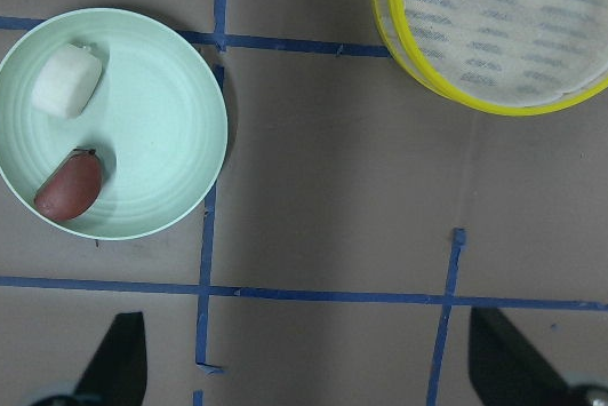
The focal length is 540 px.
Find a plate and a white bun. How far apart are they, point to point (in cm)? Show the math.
Plate: at (162, 134), depth ~ 47.5 cm
White bun: at (68, 79), depth ~ 43.4 cm
Offset across the image ~ 8.2 cm
Depth offset = 47.5 - 43.4 = 4.1 cm
Straight-line distance = sqrt(offset across the image**2 + depth offset**2) = sqrt(8.2**2 + 4.1**2) = 9.2 cm
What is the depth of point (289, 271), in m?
0.530
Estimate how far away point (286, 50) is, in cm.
46.8
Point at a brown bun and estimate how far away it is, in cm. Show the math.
Location: (70, 185)
Opposite edges: (45, 216), (99, 162)
Size in the image = sqrt((99 - 45)**2 + (216 - 162)**2) = 76 px
Actual size ~ 6.1 cm
Depth = focal length * actual size / size in the image = 540 * 6.1 / 76 = 43.3 cm
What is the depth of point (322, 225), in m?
0.519
